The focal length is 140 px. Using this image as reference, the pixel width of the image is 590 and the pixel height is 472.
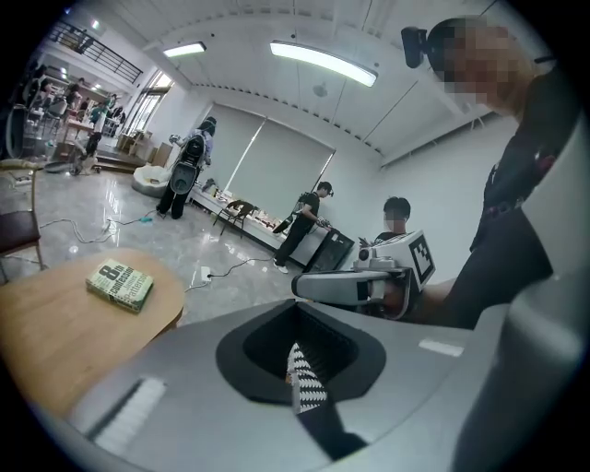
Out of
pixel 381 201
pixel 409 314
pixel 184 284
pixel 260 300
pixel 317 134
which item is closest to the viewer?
pixel 409 314

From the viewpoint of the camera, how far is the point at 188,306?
2.865 ft

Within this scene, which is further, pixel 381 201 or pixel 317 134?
pixel 317 134

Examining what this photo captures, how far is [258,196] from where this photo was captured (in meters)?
3.011

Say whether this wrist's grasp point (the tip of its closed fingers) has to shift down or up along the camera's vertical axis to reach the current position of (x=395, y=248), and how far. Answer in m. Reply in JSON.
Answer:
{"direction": "up", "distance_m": 0.032}

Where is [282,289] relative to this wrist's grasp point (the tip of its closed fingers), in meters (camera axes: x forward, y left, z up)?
(1.773, 0.172, -0.748)

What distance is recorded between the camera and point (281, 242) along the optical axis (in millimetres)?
2971

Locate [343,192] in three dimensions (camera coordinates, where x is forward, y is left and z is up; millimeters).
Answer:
(2767, -1032, 848)

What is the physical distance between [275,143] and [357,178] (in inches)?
77.69

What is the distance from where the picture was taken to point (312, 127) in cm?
257.8

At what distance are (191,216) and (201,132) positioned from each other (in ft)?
4.971

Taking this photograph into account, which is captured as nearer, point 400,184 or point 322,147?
point 400,184

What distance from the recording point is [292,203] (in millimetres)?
3004

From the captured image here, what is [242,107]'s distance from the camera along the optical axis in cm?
259.6

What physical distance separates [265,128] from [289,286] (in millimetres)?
3378

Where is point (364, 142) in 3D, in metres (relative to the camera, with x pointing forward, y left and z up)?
(2.505, -1.518, 1.947)

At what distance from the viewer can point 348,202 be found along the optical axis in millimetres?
2789

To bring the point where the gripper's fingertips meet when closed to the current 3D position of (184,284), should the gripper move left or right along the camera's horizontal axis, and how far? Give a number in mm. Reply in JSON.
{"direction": "left", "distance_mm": 998}

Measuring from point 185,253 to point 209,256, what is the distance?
307mm

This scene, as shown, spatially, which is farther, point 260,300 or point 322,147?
point 322,147

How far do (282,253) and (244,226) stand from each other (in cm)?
113.5

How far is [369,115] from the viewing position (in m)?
1.730

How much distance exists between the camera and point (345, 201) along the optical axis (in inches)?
109.83

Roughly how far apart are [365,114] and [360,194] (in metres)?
1.532

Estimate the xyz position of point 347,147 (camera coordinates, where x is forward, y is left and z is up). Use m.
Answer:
(2.611, -1.134, 1.817)

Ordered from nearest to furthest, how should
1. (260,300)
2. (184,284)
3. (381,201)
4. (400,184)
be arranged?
(184,284)
(260,300)
(400,184)
(381,201)

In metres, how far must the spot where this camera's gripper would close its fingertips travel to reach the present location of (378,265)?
0.121
